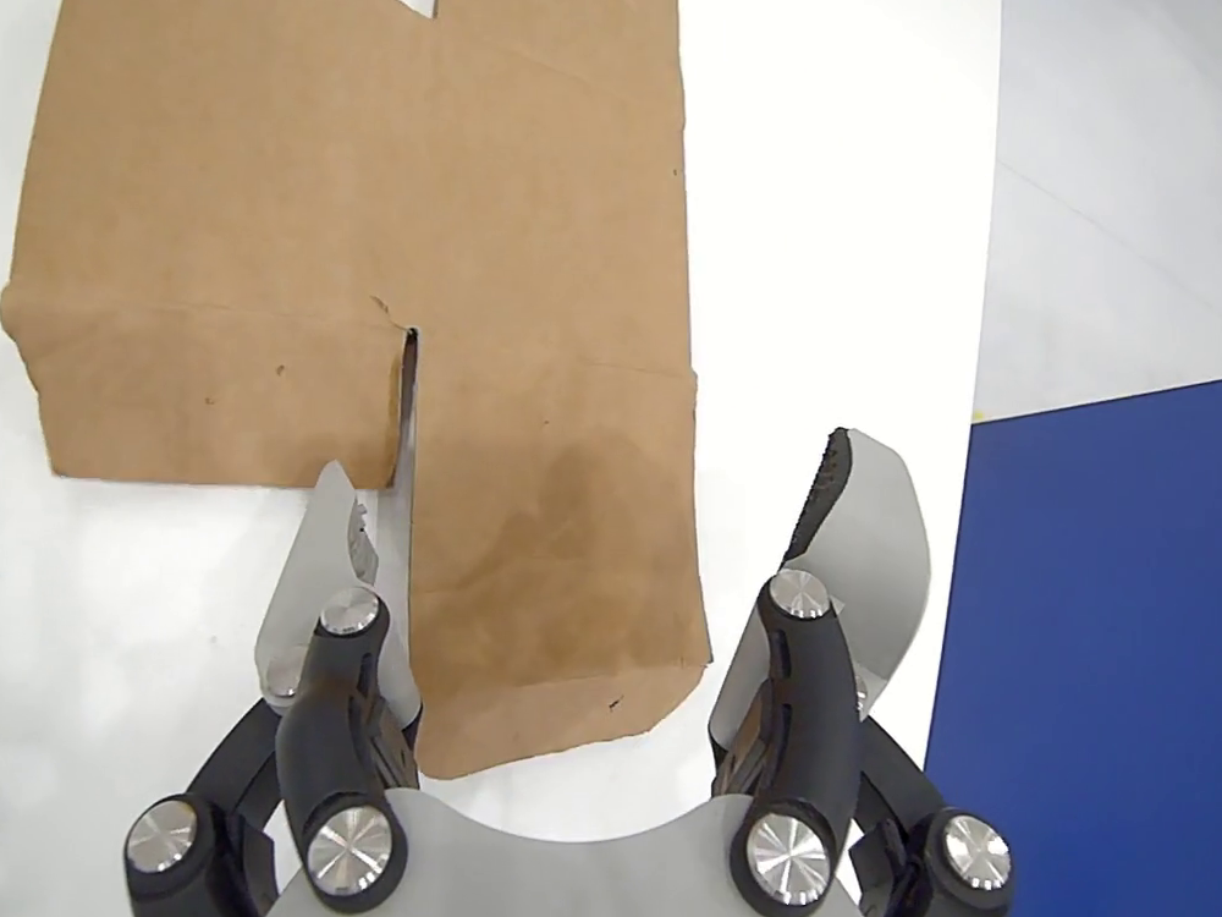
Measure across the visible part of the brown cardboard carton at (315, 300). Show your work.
Actual size ≈ 17.3 cm
Opposite edges: (1, 315), (686, 283)
Size in the image = √((686 - 1)² + (315 - 283)²) = 686 px
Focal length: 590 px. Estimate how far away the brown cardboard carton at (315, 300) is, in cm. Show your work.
Distance = focal length × actual size / size in the image = 590 × 17.3 / 686 = 14.9 cm
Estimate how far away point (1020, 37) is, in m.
1.512
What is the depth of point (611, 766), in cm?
16.4
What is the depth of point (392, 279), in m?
0.156
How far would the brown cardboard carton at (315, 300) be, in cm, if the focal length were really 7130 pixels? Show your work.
Distance = focal length × actual size / size in the image = 7130 × 17.3 / 686 = 179.8 cm
